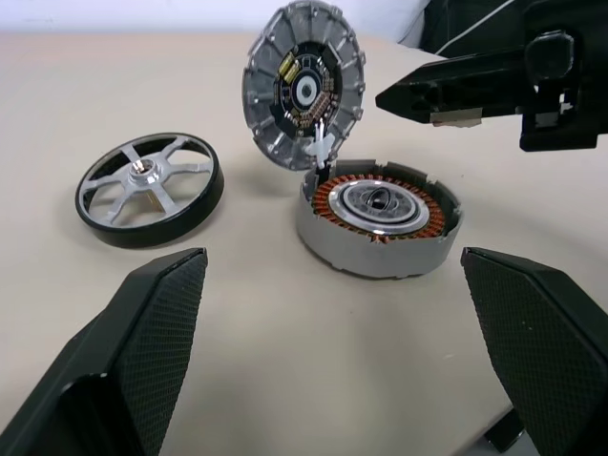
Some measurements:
As seen in the photo, which lies farther from the camera: the spot at (302, 276) or the spot at (524, 278)? Answer in a sentence.

For the spot at (302, 276) versus the spot at (524, 278), the deeper object is the spot at (302, 276).

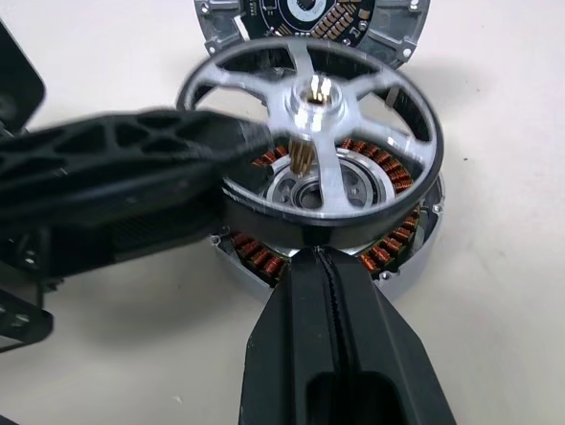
As seen in the photo, which lies farther from the camera: the spot at (206, 197) or the spot at (346, 360)? Answer in a sentence.

For the spot at (206, 197) versus the spot at (346, 360), the deeper object is the spot at (206, 197).

